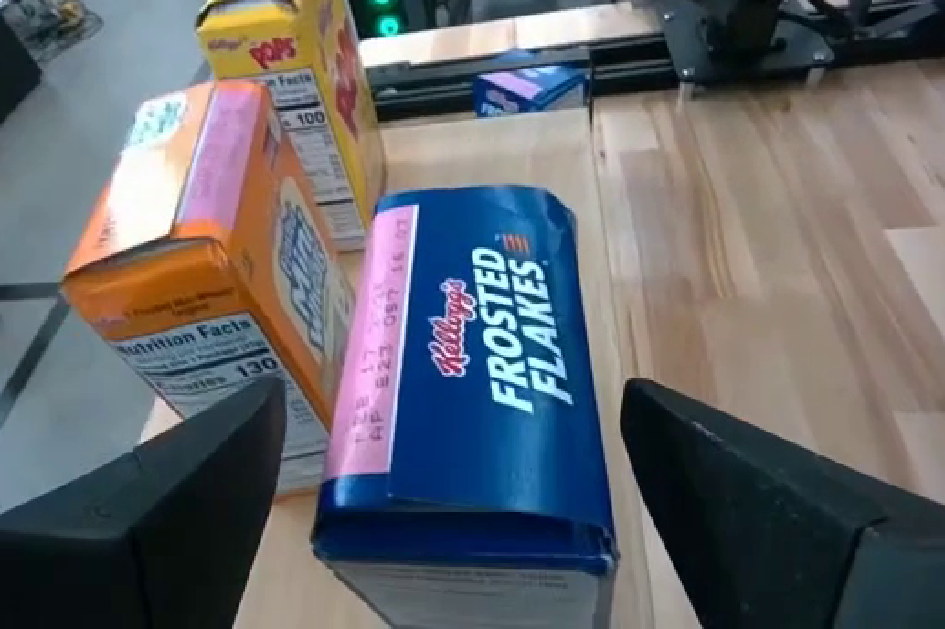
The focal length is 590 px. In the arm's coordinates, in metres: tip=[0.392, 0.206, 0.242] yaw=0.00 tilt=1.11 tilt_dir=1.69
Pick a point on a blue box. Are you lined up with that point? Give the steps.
Blue box: pixel (479, 383)
Where the gripper would land if lowered vertically: (462, 408)
Offset right in the picture ≈ 0.007 m
Offset up in the picture ≈ -0.011 m, after correcting for the viewing angle (in raw pixels, the point is above the landing spot)
Picture right, in the arm's axes = (cos(yaw), sin(yaw)) = (cos(0.00), sin(0.00)) = (1.000, 0.000)
Picture up, in the arm's axes = (-sin(yaw), cos(yaw)) = (0.000, 1.000)
Move = offset right · picture right + offset up · picture up = 0.007 · (1.000, 0.000) + (-0.011) · (0.000, 1.000) = (0.007, -0.011) m
Target = tip + move = (0.392, 0.206) + (0.007, -0.011) = (0.399, 0.195) m
Distance to move = √(0.007² + (-0.011)²) = 0.013 m
Lined up (within 0.02 m)? 0.013 < 0.02, so yes
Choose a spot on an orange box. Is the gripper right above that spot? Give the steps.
Orange box: pixel (214, 271)
Where the gripper would land if lowered vertically: (462, 408)
Offset right in the picture ≈ -0.048 m
Offset up in the picture ≈ 0.031 m
Picture right, in the arm's axes = (cos(yaw), sin(yaw)) = (cos(0.00), sin(0.00)) = (1.000, 0.000)
Picture up, in the arm's axes = (-sin(yaw), cos(yaw)) = (0.000, 1.000)
Move = offset right · picture right + offset up · picture up = -0.048 · (1.000, 0.000) + 0.031 · (0.000, 1.000) = (-0.048, 0.031) m
Target = tip + move = (0.392, 0.206) + (-0.048, 0.031) = (0.344, 0.237) m
Distance to move = √((-0.048)² + 0.031²) = 0.057 m
Lined up (within 0.02 m)? 0.057 ≥ 0.02, so no
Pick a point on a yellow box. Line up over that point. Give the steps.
Yellow box: pixel (284, 63)
Where the gripper would land if lowered vertically: (462, 408)
Offset right in the picture ≈ -0.053 m
Offset up in the picture ≈ 0.148 m
Picture right, in the arm's axes = (cos(yaw), sin(yaw)) = (cos(0.00), sin(0.00)) = (1.000, 0.000)
Picture up, in the arm's axes = (-sin(yaw), cos(yaw)) = (0.000, 1.000)
Move = offset right · picture right + offset up · picture up = -0.053 · (1.000, 0.000) + 0.148 · (0.000, 1.000) = (-0.053, 0.148) m
Target = tip + move = (0.392, 0.206) + (-0.053, 0.148) = (0.339, 0.354) m
Distance to move = √((-0.053)² + 0.148²) = 0.157 m
Lined up before the move (within 0.02 m)? 0.157 ≥ 0.02, so no
